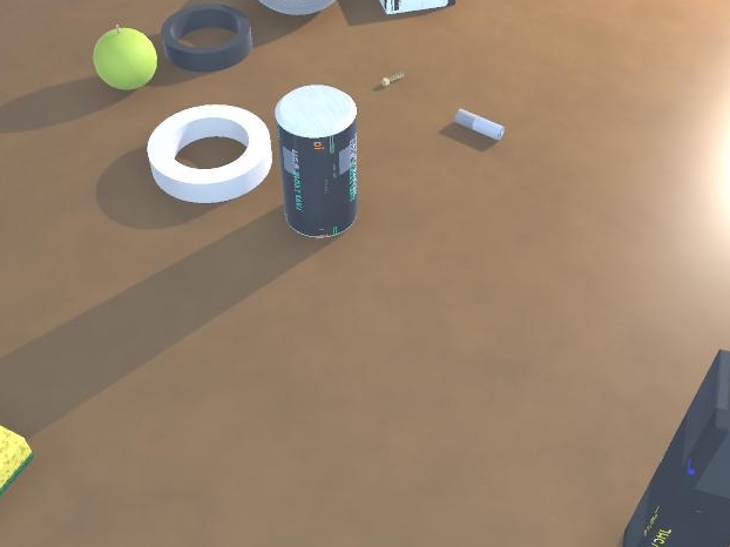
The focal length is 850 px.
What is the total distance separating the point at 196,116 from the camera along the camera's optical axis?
0.834 metres

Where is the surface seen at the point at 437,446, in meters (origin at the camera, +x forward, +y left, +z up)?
(0.620, -0.052, -0.126)

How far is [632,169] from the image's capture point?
818 mm

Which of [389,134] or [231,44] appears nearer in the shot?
[389,134]

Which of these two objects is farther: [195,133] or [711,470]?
[195,133]

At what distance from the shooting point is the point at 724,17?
994 mm

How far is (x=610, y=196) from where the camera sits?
794 mm

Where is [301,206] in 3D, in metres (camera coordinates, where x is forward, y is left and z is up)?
(0.729, 0.055, 0.058)

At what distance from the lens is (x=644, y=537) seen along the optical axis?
0.497 meters

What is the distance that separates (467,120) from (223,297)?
312mm

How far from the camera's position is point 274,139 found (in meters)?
0.849

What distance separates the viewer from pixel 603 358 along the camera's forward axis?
2.205 ft

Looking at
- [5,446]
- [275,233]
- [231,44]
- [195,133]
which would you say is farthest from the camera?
[231,44]

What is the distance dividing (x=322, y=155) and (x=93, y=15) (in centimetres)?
47.1

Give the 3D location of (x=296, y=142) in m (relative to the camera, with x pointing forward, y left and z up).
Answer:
(0.676, 0.055, 0.104)

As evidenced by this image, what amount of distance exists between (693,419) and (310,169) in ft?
1.203

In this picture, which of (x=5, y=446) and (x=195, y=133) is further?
(x=195, y=133)

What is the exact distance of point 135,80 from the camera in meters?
0.875

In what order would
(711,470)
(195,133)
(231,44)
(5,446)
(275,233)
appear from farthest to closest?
1. (231,44)
2. (195,133)
3. (275,233)
4. (5,446)
5. (711,470)

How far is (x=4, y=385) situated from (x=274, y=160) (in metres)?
0.323

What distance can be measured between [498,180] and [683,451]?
1.333ft

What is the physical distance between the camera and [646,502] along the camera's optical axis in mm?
521
